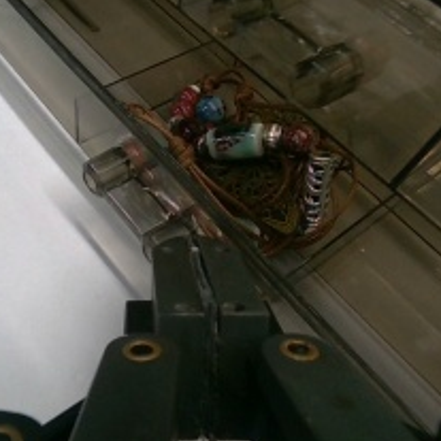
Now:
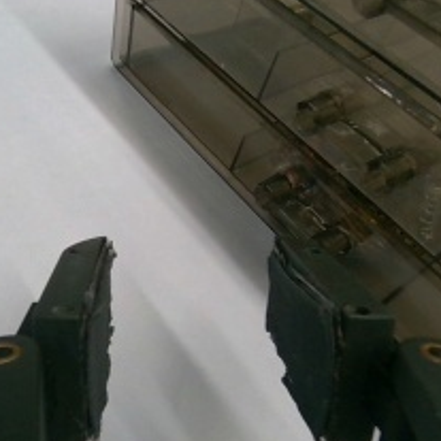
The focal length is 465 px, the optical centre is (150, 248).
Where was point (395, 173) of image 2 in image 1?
[336, 78]
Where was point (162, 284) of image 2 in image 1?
[77, 241]
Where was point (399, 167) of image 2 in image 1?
[341, 69]
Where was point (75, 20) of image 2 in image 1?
out of view
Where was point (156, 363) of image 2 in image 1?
[65, 335]
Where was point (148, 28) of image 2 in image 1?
out of view
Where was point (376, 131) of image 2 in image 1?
[313, 25]
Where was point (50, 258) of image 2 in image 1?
out of view
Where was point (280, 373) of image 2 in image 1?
hidden
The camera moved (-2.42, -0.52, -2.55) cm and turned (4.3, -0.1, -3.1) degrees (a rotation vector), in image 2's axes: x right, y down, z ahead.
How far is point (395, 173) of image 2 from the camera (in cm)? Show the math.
Same point in image 1: (336, 78)
Lens distortion: small
Without the rotation = (336, 78) rotated by (-4.3, 0.1, 3.1) degrees = (340, 126)
Shift in x = 340 − 395 = -55 px
Pixels from centre = 340 − 150 = 190 px
Depth = (focal length × move right − pixels from centre × move ahead) / shift = (465 × (-2.42) − 190 × (-2.55)) / (-55) = (-1125.3 − (-484.5)) / (-55) = -640.8 / (-55) = 11.7 cm
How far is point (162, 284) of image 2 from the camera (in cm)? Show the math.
Same point in image 1: (77, 241)
Lens distortion: small
Without the rotation = (77, 241) rotated by (-4.3, 0.1, 3.1) degrees = (77, 272)
Shift in x = 77 − 162 = -85 px
Pixels from centre = 77 − 150 = -73 px
Depth = (focal length × move right − pixels from centre × move ahead) / shift = (465 × (-2.42) − (-73) × (-2.55)) / (-85) = (-1125.3 − 186.15) / (-85) = -1311.45 / (-85) = 15.4 cm
